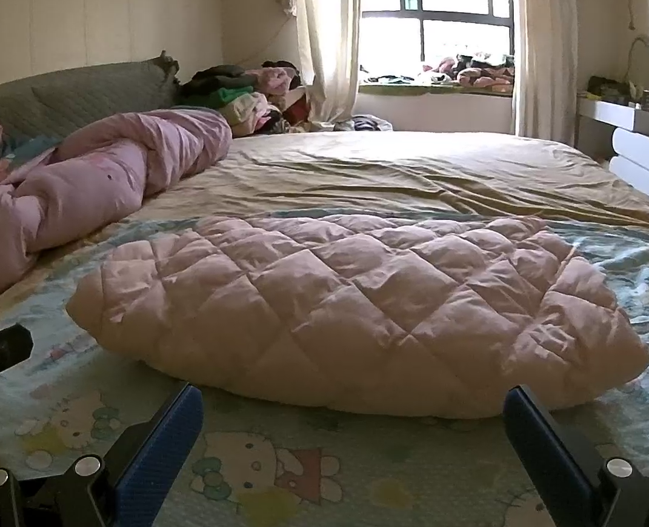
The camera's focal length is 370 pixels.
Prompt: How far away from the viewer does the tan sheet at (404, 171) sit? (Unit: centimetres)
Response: 98.3 cm from the camera.

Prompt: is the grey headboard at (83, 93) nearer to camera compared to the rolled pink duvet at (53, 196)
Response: no

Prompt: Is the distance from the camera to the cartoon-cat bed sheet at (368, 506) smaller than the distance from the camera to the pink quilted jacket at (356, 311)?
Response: yes

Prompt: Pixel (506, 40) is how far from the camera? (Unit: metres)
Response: It's about 2.736 m away.

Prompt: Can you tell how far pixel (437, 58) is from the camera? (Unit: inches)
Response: It's roughly 109.9 in from the lens.

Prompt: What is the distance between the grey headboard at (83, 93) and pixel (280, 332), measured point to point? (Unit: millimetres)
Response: About 1810 mm, straight-line.

